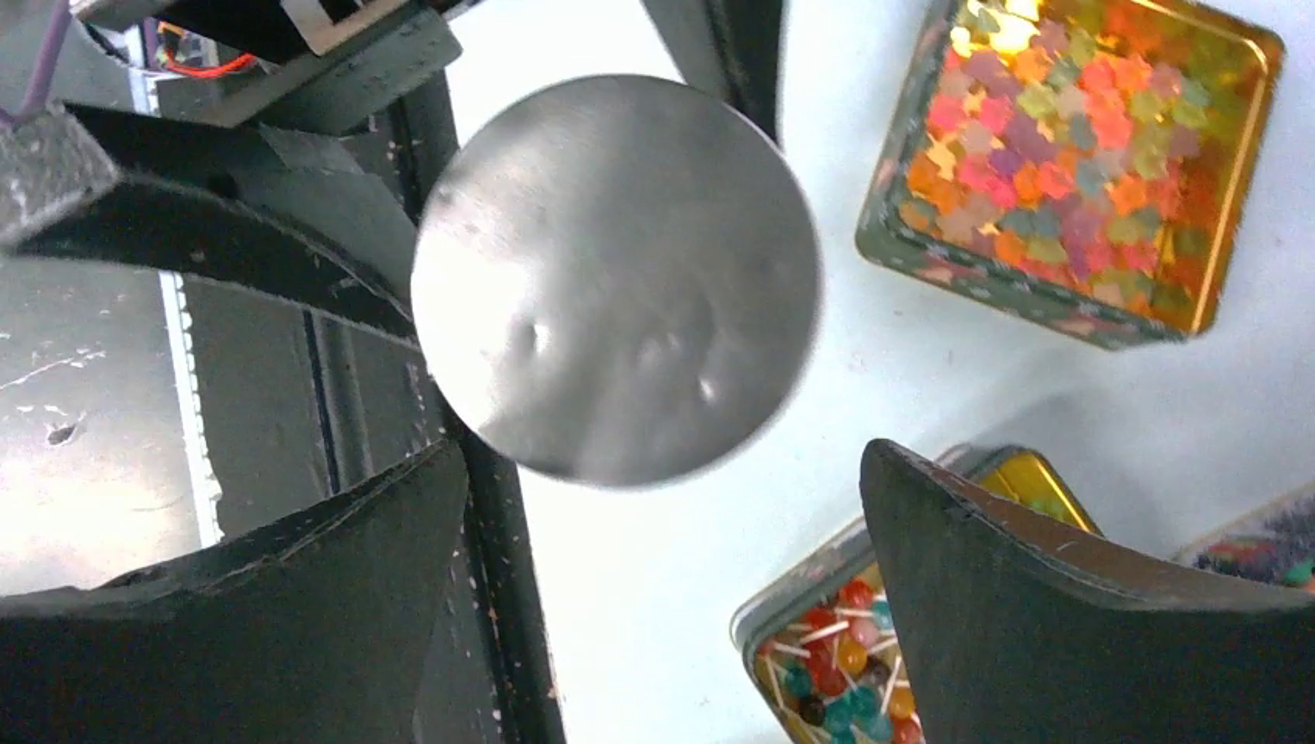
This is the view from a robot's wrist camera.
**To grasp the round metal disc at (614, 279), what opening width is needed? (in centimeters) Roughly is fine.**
8

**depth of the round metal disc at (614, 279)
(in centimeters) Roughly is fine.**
13

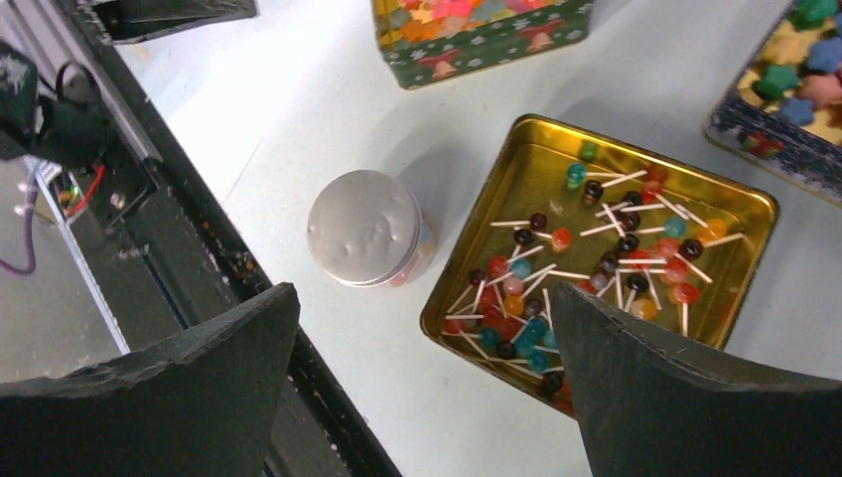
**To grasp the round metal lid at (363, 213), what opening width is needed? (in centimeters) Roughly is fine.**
8

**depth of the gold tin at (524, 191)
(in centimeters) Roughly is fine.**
33

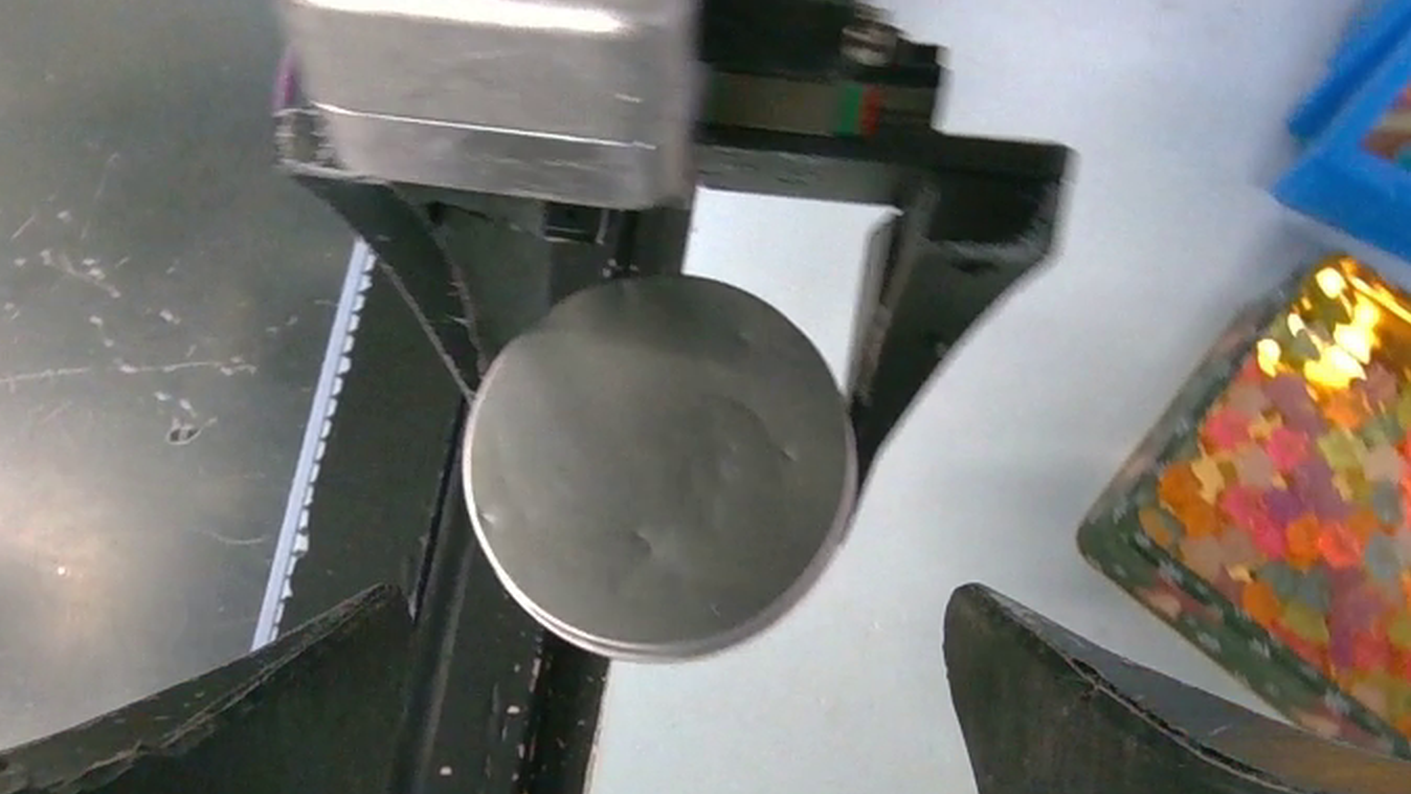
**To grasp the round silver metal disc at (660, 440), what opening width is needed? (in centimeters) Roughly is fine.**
8

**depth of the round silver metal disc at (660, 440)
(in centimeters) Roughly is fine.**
19

